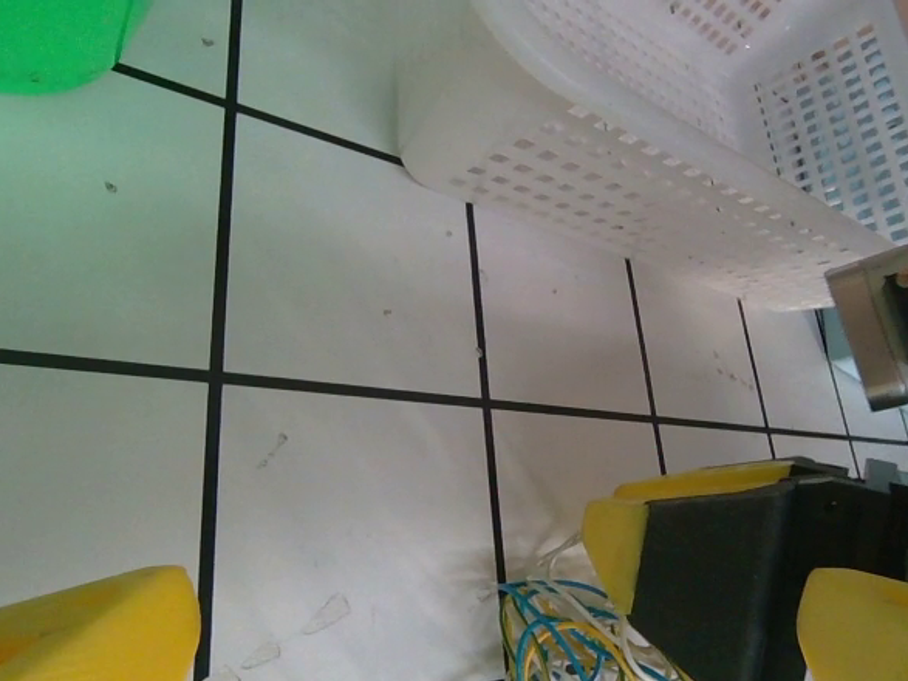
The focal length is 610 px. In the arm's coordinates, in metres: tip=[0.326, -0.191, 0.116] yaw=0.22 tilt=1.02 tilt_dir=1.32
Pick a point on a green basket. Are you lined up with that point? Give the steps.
Green basket: at (54, 45)
Where the gripper would land if lowered straight down: (270, 612)
Gap right in the image ≈ -0.084 m
Gap up in the image ≈ 0.128 m
Image right, in the arm's axes = (cos(yaw), sin(yaw)) = (cos(0.22), sin(0.22)) = (0.976, 0.218)
Image up, in the arm's axes = (-sin(yaw), cos(yaw)) = (-0.218, 0.976)
Move = gap right × image right + gap up × image up = -0.084 × (0.976, 0.218) + 0.128 × (-0.218, 0.976) = (-0.110, 0.107) m
New position = tip + move = (0.326, -0.191) + (-0.110, 0.107) = (0.216, -0.084) m
Length of the move = √((-0.110)² + 0.107²) = 0.153 m
Lined up (within 0.02 m)? 0.153 ≥ 0.02, so no
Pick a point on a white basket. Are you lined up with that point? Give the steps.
White basket: at (664, 130)
Where the gripper would land if lowered straight down: (270, 612)
Gap right in the image ≈ 0.057 m
Gap up in the image ≈ 0.125 m
Image right, in the arm's axes = (cos(yaw), sin(yaw)) = (cos(0.22), sin(0.22)) = (0.976, 0.218)
Image up, in the arm's axes = (-sin(yaw), cos(yaw)) = (-0.218, 0.976)
Move = gap right × image right + gap up × image up = 0.057 × (0.976, 0.218) + 0.125 × (-0.218, 0.976) = (0.028, 0.134) m
New position = tip + move = (0.326, -0.191) + (0.028, 0.134) = (0.354, -0.057) m
Length of the move = √(0.028² + 0.134²) = 0.137 m
Lined up (within 0.02 m)? 0.137 ≥ 0.02, so no
